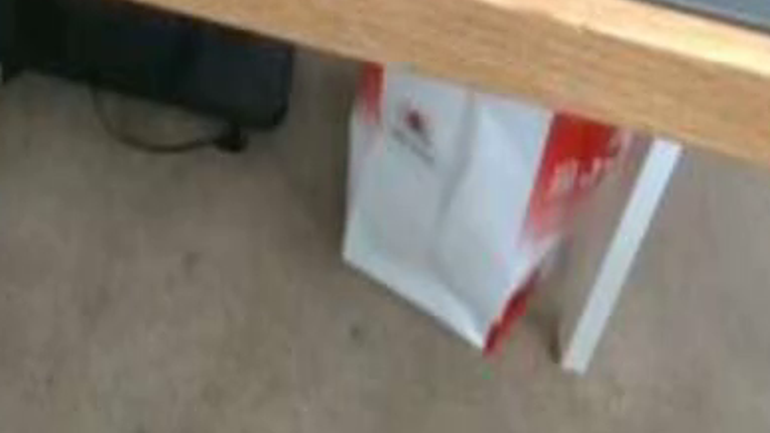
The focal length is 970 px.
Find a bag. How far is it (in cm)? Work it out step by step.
Location: (467, 183)
Edges: (348, 182), (560, 241)
Span in pixels = √((560 − 348)² + (241 − 182)²) = 220 px
True span ≈ 24.6 cm
Depth = focal length × true span ÷ span in pixels = 970 × 24.6 ÷ 220 = 108.5 cm
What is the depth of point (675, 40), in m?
0.23
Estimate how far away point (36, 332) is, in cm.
105.9
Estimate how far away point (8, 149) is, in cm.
119.6
